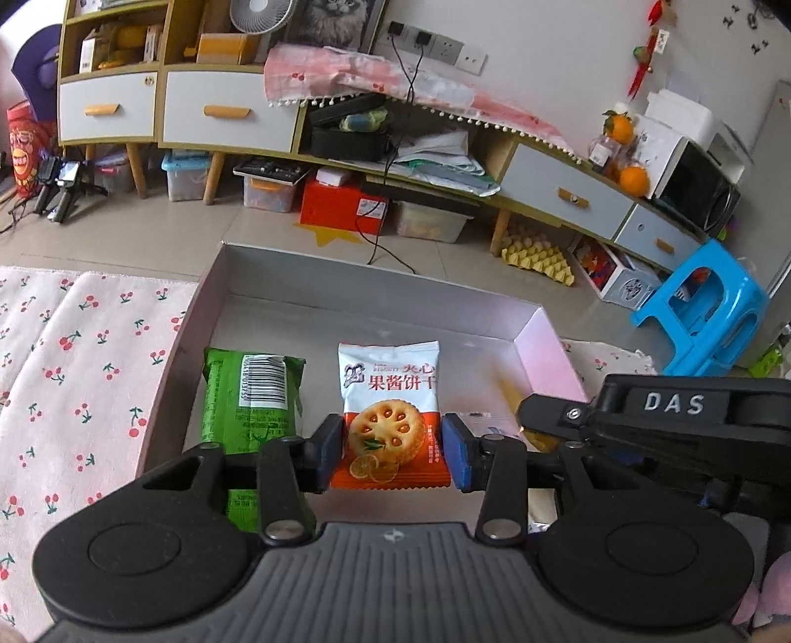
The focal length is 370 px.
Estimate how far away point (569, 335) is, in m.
0.943
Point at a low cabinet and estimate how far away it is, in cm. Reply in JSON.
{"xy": [223, 114], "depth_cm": 69.1}
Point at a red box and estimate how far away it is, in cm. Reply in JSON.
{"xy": [341, 203], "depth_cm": 91.0}
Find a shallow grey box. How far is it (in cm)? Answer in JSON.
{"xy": [376, 292], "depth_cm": 25.8}
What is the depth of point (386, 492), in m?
0.184
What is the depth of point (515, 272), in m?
1.079
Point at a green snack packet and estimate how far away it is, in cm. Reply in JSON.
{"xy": [250, 406], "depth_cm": 14.6}
